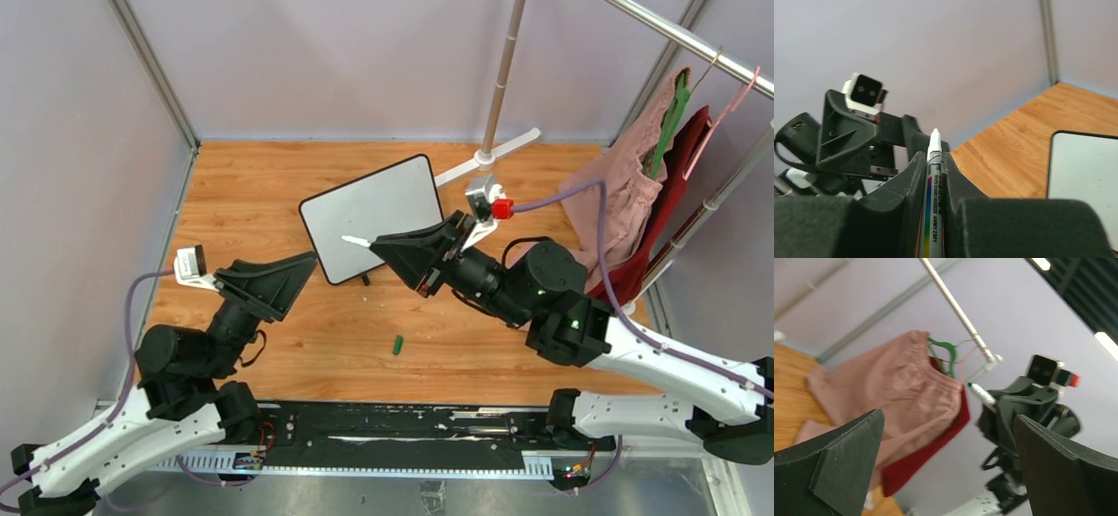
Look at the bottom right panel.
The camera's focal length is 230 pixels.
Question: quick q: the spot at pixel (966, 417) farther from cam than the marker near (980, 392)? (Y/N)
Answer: Y.

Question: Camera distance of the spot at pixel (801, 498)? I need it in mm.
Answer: 69

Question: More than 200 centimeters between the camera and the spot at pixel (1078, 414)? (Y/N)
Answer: N.

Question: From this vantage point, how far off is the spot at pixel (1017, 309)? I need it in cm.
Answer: 89.5

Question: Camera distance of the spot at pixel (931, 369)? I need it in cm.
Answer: 68.0

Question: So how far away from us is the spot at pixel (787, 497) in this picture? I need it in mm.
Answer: 63

